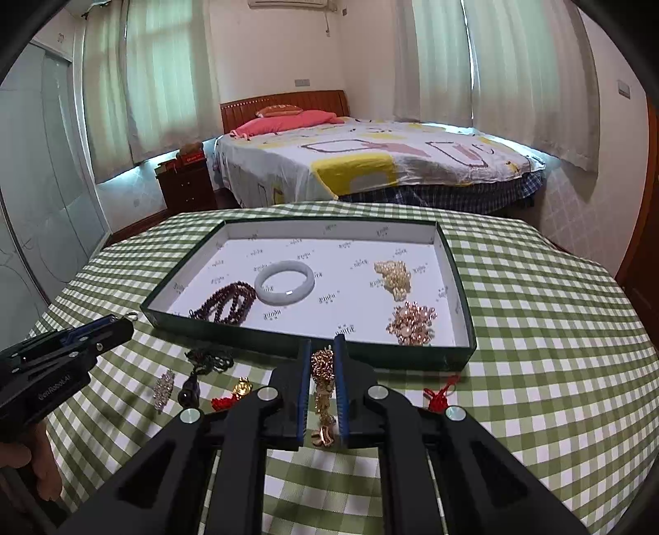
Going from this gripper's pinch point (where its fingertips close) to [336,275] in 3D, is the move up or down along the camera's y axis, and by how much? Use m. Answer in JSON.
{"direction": "up", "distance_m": 0.045}

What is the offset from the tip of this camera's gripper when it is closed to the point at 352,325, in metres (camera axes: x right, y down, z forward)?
(0.029, 0.003, 0.104)

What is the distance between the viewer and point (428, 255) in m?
0.309

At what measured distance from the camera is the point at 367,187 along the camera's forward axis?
0.560 m

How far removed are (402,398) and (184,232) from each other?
510 millimetres

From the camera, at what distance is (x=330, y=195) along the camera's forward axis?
0.516 meters

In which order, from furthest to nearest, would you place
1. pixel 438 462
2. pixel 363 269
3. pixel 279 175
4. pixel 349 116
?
pixel 349 116 → pixel 279 175 → pixel 363 269 → pixel 438 462

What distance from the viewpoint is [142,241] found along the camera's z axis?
47.1 centimetres

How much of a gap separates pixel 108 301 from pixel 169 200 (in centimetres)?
192.0

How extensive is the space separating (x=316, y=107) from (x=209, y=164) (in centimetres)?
127.4

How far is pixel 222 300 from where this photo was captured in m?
0.271

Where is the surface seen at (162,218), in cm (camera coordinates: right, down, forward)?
(-159.2, -64.9, 212.0)

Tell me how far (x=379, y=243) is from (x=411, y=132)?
1142mm

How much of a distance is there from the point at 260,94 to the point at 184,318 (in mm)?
2659

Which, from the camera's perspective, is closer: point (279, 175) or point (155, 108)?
point (279, 175)

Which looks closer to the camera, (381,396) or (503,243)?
(381,396)

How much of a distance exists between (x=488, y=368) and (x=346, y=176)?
482 millimetres

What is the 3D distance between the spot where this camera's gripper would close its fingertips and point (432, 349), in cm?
8.6

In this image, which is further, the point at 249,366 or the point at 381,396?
the point at 249,366

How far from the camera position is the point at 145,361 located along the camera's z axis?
214mm

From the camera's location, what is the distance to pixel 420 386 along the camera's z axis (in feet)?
0.580

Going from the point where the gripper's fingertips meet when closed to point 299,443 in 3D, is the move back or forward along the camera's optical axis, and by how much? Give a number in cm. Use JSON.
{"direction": "back", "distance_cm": 6.4}

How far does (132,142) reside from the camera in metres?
1.494

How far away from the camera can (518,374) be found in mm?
162

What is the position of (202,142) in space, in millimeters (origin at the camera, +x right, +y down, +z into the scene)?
(-1095, -1306, 1883)

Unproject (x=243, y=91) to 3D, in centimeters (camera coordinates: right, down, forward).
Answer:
(-76.3, -189.6, 187.6)

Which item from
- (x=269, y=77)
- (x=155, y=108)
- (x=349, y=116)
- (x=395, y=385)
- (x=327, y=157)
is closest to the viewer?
(x=395, y=385)
